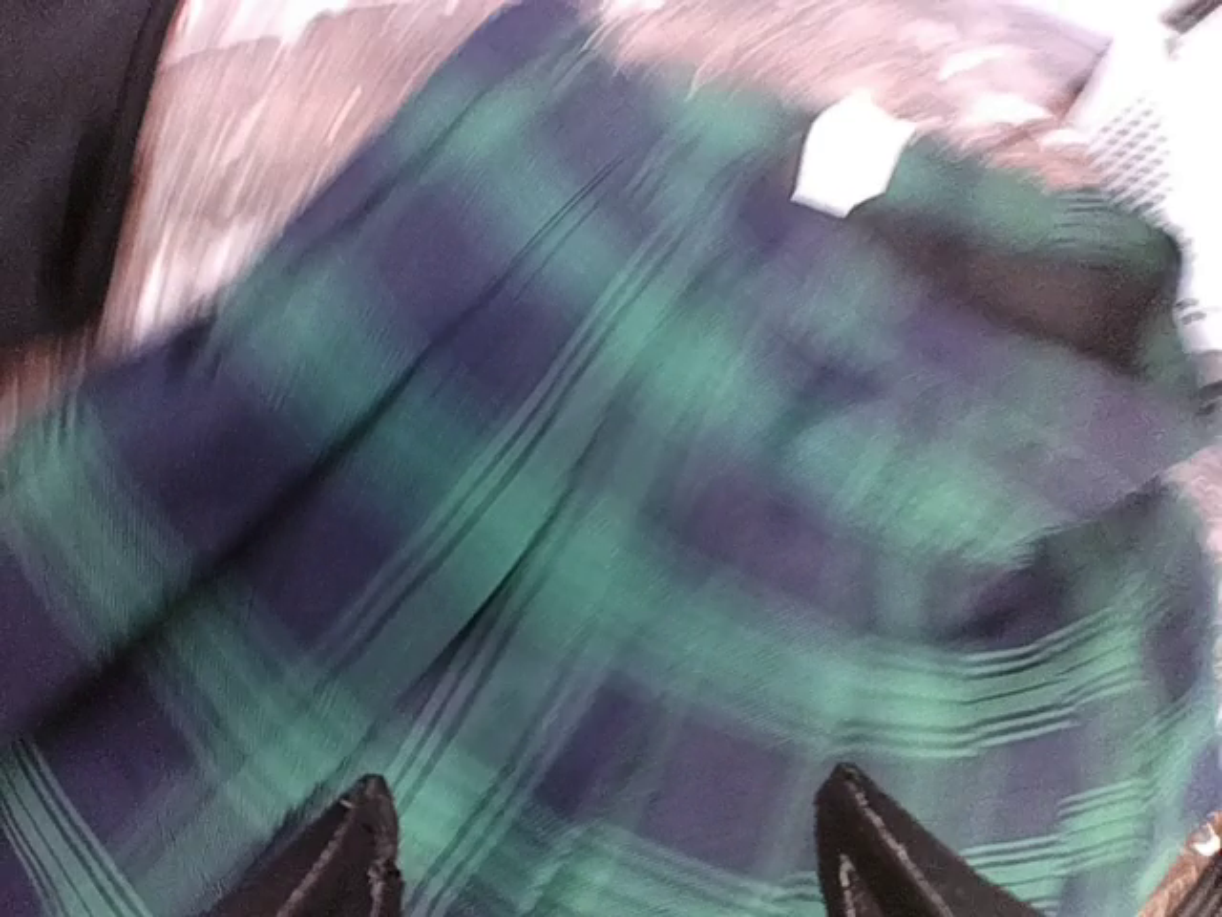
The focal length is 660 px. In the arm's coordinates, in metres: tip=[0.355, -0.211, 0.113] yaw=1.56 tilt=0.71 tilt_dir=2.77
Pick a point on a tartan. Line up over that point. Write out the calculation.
Tartan: at (583, 495)
Going straight down, the gripper lands at: (523, 730)
Error right in the picture: about 0.016 m
Error up in the picture: about 0.065 m
Picture right, in the arm's axes = (cos(yaw), sin(yaw)) = (cos(1.56), sin(1.56)) = (0.011, 1.000)
Picture up, in the arm's axes = (-sin(yaw), cos(yaw)) = (-1.000, 0.011)
Move = error right * picture right + error up * picture up = 0.016 * (0.011, 1.000) + 0.065 * (-1.000, 0.011) = (-0.065, 0.017) m
Goal = tip + move = (0.355, -0.211) + (-0.065, 0.017) = (0.290, -0.194) m
Length of the move = sqrt((-0.065)^2 + 0.017^2) = 0.067 m
Lined up already (within 0.02 m)? 0.067 >= 0.02, so no
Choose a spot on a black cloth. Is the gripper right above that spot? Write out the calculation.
Black cloth: at (69, 161)
Going straight down, the gripper lands at: (523, 730)
Error right in the picture: about -0.159 m
Error up in the picture: about 0.163 m
Picture right, in the arm's axes = (cos(yaw), sin(yaw)) = (cos(1.56), sin(1.56)) = (0.011, 1.000)
Picture up, in the arm's axes = (-sin(yaw), cos(yaw)) = (-1.000, 0.011)
Move = error right * picture right + error up * picture up = -0.159 * (0.011, 1.000) + 0.163 * (-1.000, 0.011) = (-0.165, -0.157) m
Goal = tip + move = (0.355, -0.211) + (-0.165, -0.157) = (0.190, -0.368) m
Length of the move = sqrt((-0.165)^2 + (-0.157)^2) = 0.228 m
Lined up (within 0.02 m)? 0.228 >= 0.02, so no
